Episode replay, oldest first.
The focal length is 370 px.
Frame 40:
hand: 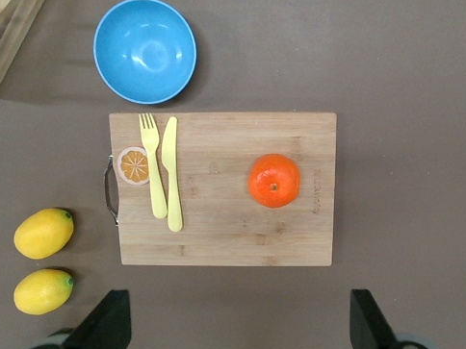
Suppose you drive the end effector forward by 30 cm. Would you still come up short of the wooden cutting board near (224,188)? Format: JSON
{"value": true}
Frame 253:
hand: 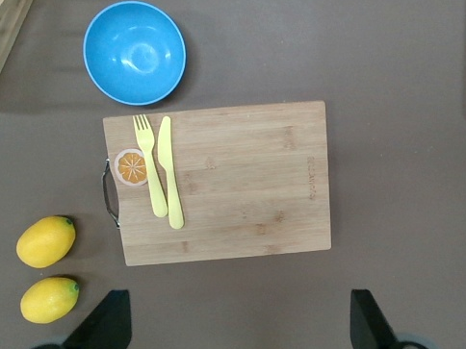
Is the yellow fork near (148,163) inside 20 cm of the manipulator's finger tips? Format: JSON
{"value": false}
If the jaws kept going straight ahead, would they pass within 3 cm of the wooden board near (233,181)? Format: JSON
{"value": false}
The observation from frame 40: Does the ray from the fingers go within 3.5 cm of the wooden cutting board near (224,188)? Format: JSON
{"value": false}
